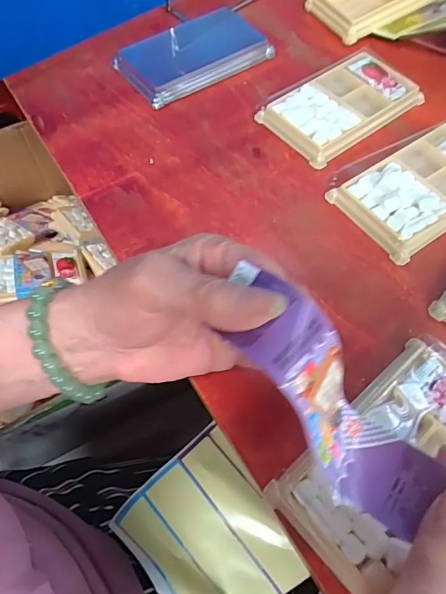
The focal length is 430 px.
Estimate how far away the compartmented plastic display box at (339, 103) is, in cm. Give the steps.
Opposite edges: (255, 119), (424, 97)
True span ≈ 15.1 cm
Apparent span = √((424 − 255)² + (119 − 97)²) = 170 px
Distance = focal length × true span / apparent span = 430 × 15.1 / 170 = 38.2 cm
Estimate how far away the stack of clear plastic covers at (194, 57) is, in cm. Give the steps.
Opposite edges: (130, 83), (253, 27)
True span ≈ 13.2 cm
Apparent span = √((253 − 130)² + (83 − 27)²) = 135 px
Distance = focal length × true span / apparent span = 430 × 13.2 / 135 = 42.0 cm
